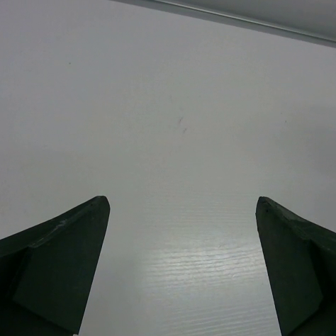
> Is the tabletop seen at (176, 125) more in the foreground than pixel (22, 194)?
Nope
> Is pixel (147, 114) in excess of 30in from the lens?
Nope
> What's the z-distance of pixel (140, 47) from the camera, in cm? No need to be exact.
43cm
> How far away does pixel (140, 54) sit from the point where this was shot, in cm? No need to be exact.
43cm
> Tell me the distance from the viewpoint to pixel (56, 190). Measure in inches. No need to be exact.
13in
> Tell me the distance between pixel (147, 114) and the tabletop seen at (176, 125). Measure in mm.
42mm
